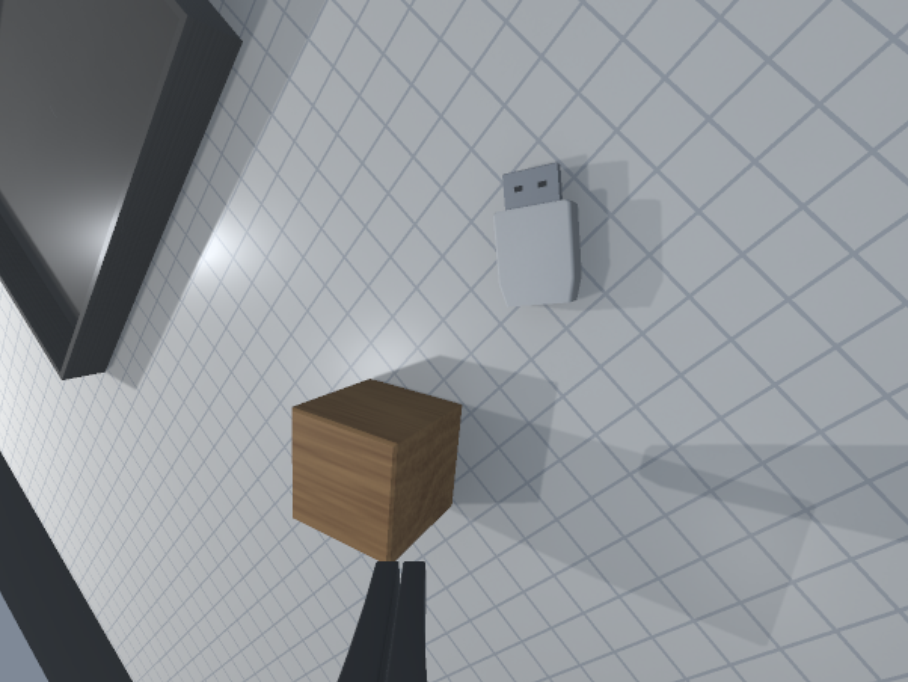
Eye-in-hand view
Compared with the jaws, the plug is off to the right.
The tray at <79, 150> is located 241 mm from the end effector's fingertips.
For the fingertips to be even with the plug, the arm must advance 38 mm.
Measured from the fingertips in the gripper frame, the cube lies 8 mm to the left, 12 mm up and 22 mm forward.
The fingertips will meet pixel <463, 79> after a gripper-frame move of 15 mm to the right, 105 mm up and 63 mm forward.
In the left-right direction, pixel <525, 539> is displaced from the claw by 34 mm to the right.
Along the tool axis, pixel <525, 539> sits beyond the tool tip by 36 mm.
